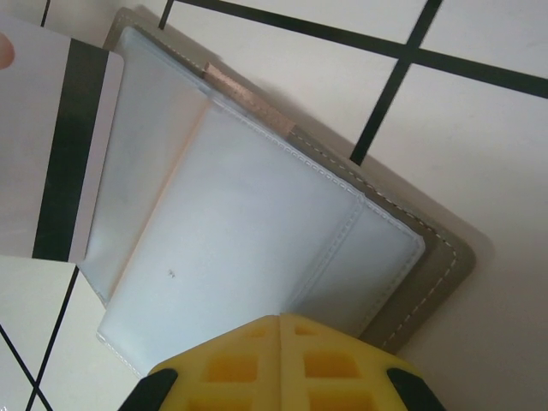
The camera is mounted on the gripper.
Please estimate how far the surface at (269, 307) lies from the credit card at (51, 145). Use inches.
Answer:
roughly 4.0 in
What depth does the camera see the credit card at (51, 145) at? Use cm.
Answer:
roughly 12.6 cm
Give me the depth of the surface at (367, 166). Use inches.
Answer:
roughly 3.6 in
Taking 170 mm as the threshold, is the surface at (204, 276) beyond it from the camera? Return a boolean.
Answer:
false
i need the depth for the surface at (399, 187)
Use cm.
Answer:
roughly 8.7 cm
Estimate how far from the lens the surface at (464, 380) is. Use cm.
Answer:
roughly 7.7 cm
